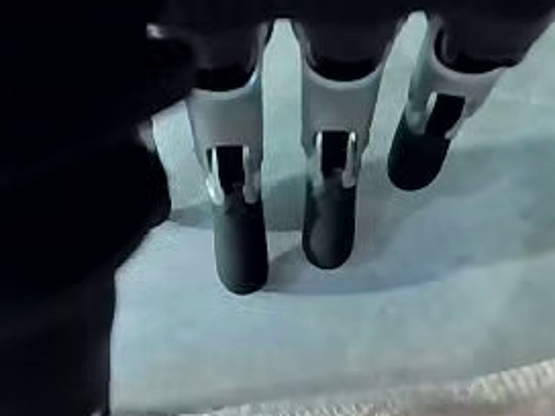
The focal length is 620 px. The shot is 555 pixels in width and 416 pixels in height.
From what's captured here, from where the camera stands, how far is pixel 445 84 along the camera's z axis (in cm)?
13.6

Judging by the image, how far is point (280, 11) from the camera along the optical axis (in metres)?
0.069

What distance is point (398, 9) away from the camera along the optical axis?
7.6 centimetres

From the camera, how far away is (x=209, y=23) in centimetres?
6.4

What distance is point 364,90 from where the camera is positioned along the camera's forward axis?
0.444 feet

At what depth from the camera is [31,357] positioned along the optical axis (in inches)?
2.29

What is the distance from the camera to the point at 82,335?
62 mm
